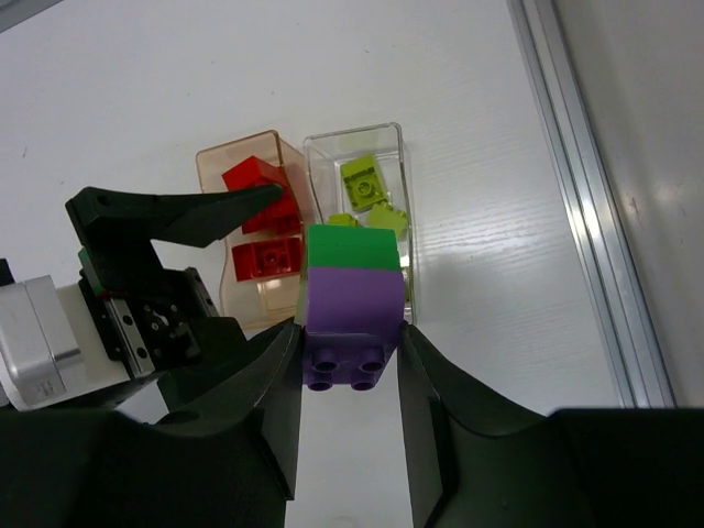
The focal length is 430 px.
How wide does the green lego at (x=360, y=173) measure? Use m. 0.034 m.
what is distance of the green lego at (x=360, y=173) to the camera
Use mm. 387 mm.
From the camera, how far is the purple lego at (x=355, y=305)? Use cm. 13.9 cm.
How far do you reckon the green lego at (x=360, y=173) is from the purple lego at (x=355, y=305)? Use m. 0.266 m.
